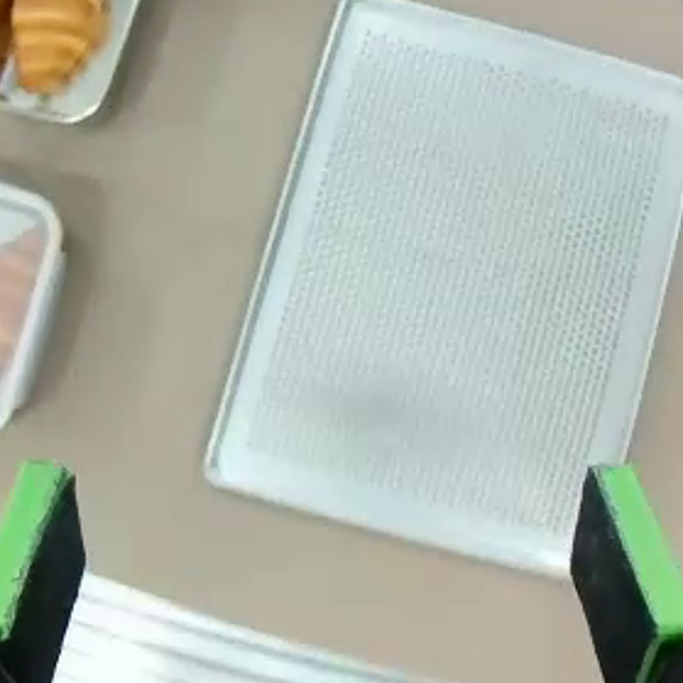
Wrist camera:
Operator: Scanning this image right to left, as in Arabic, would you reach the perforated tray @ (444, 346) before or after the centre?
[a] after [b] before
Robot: b
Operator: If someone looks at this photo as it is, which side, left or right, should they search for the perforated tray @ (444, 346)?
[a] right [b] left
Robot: a
